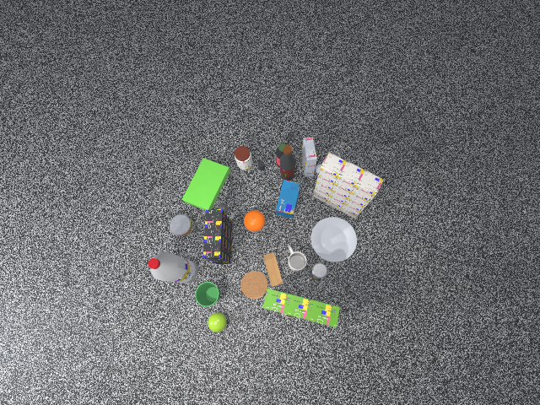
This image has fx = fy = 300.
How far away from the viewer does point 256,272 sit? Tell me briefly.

Point 256,272 is at a depth of 114.7 cm.

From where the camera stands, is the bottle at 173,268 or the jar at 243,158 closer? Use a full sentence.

In the comparison between the bottle at 173,268 and the jar at 243,158, the closer to the camera is the bottle.

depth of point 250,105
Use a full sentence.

The estimated depth of point 250,105 from the camera is 137.3 cm.

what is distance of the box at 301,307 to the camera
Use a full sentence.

From where the picture was taken, the box at 301,307 is about 83.2 cm away.

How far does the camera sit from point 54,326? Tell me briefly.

Along the camera's viewing axis, point 54,326 is 113.2 cm out.

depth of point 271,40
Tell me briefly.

The distance between the lens and point 271,40 is 147.7 cm.

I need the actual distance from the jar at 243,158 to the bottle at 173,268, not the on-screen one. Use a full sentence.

The bottle at 173,268 lies at a distance from the jar at 243,158 of about 49.9 cm.

